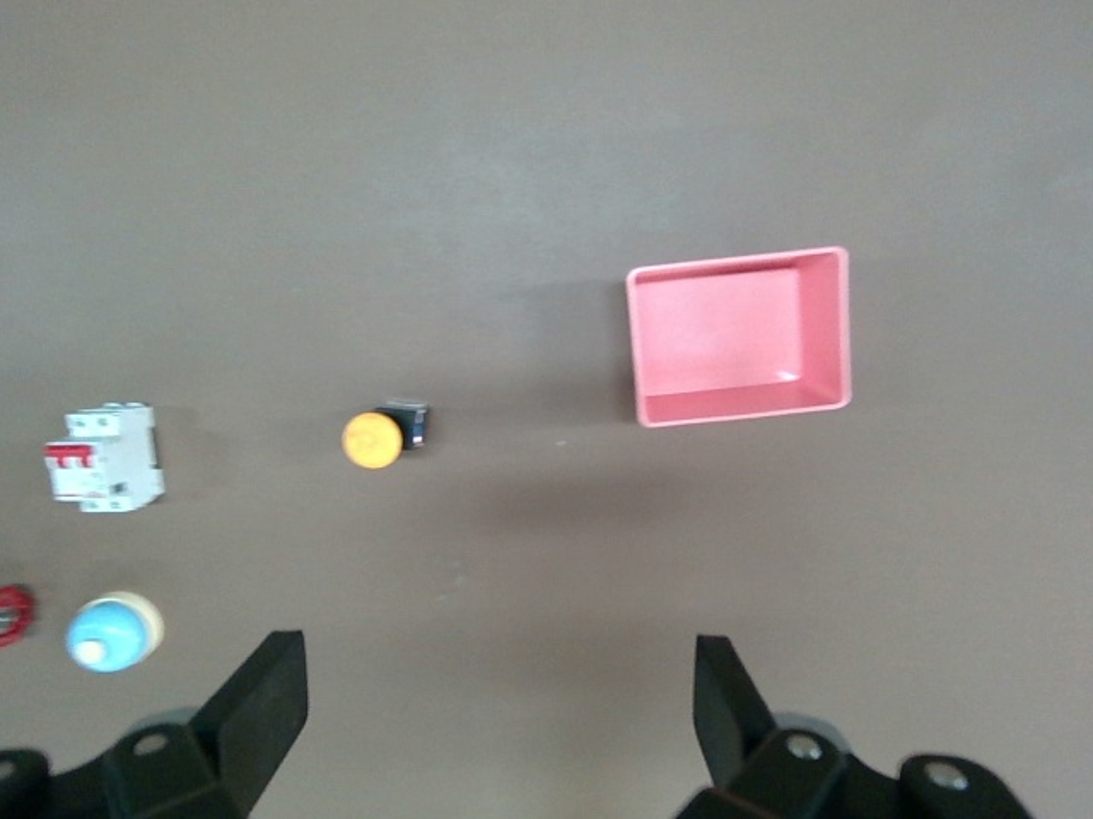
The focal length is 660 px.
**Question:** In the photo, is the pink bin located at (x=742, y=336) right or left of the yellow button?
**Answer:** Right

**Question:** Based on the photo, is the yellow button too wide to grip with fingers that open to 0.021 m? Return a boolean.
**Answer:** True

